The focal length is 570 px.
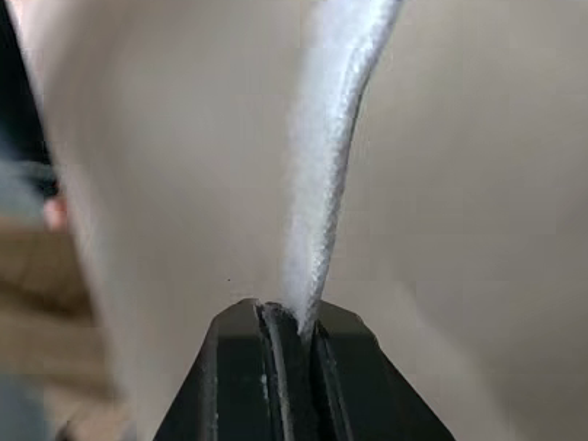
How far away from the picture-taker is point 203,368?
0.07 m

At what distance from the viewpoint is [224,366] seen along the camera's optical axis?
6.7 centimetres

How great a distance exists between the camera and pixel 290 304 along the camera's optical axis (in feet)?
0.27

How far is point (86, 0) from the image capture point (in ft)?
0.88

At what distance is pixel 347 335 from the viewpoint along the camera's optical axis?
7.4 cm

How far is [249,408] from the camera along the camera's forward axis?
0.06m

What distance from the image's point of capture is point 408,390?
0.226 ft

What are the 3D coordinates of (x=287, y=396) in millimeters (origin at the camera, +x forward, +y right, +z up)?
(65, -1, -20)

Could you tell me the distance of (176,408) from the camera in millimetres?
65

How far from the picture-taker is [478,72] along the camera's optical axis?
0.355 ft
